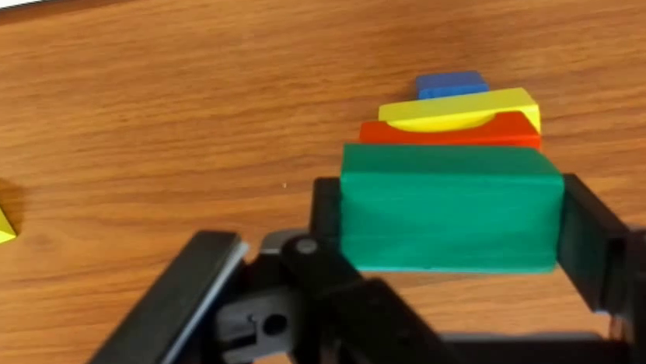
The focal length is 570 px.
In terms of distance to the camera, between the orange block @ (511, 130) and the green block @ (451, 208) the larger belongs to the orange block.
